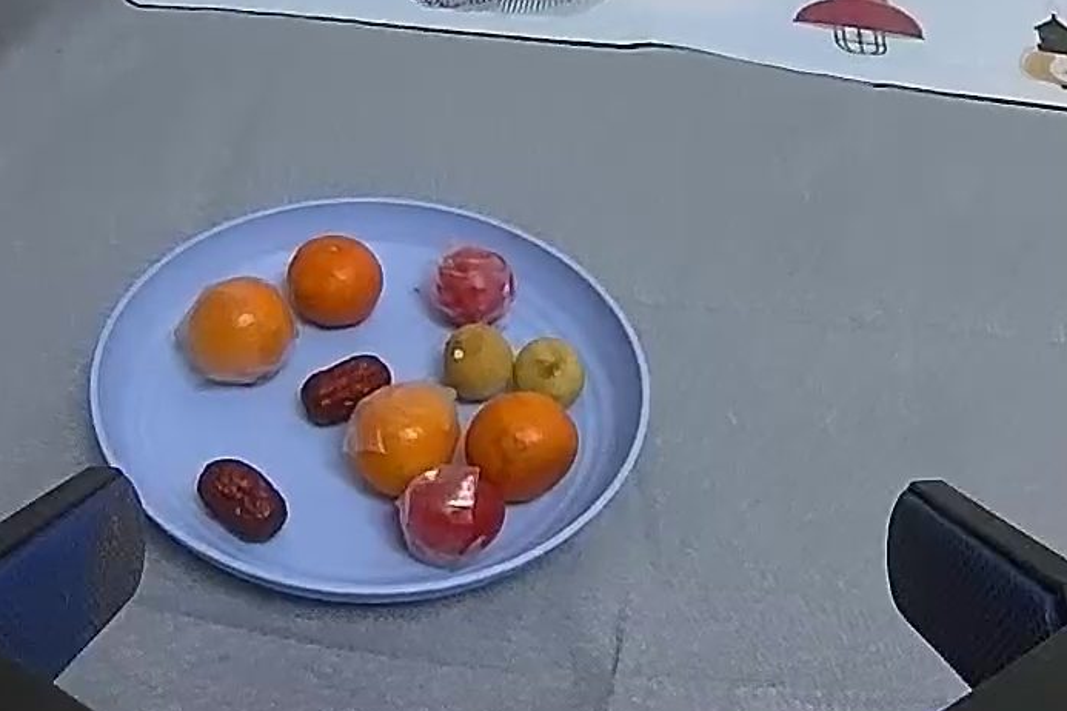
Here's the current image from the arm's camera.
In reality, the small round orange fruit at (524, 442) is 3cm wide.
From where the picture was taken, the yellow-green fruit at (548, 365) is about 41cm away.
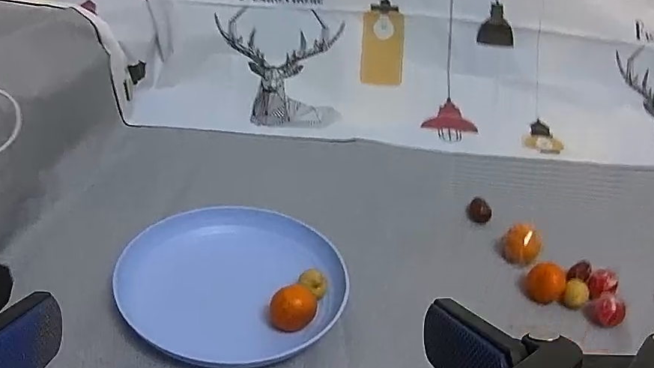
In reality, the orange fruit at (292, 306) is 4cm wide.
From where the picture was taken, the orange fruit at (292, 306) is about 43cm away.
